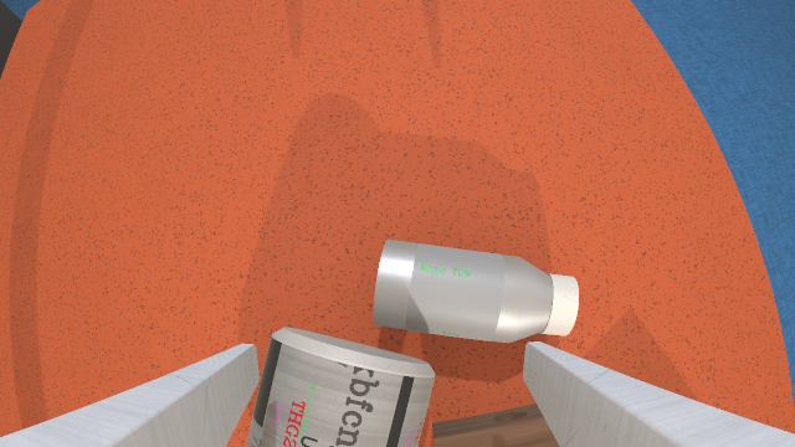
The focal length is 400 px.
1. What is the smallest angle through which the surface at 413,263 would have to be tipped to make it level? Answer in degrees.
22°.
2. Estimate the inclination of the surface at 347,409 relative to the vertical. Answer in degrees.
76°.
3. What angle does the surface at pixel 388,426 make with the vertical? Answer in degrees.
51°.
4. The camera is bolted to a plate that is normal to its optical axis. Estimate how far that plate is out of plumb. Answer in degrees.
73°.
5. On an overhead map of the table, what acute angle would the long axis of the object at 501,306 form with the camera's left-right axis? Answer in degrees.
9°.
